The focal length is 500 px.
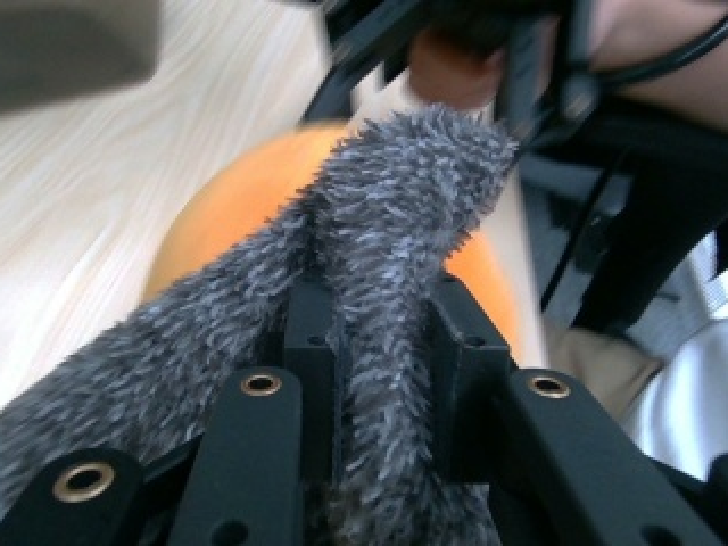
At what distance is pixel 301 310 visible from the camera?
84mm

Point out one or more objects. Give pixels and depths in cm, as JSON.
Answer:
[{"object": "orange ball", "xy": [228, 210], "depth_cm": 13.4}]

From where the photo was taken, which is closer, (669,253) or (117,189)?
(117,189)

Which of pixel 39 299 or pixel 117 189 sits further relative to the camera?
pixel 117 189

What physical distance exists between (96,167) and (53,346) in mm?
115

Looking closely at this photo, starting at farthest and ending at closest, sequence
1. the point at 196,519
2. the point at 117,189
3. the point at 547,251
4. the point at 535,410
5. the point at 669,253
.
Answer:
the point at 547,251 > the point at 669,253 > the point at 117,189 > the point at 535,410 > the point at 196,519

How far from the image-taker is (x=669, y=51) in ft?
0.988

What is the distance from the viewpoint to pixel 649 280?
19.58 inches

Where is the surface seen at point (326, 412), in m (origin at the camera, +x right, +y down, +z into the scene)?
(-0.006, 0.022, 0.076)

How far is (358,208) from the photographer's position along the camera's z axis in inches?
3.63

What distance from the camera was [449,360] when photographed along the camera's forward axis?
80mm

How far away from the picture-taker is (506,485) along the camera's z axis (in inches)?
2.89

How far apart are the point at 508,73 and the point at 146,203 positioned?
185 millimetres

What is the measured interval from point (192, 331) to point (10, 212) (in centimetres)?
20.2

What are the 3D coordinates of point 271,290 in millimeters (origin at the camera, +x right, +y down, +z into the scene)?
(-18, 3, 93)

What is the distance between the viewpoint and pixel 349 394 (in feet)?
0.265

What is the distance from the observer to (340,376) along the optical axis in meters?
0.079

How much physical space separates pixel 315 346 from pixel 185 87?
315mm
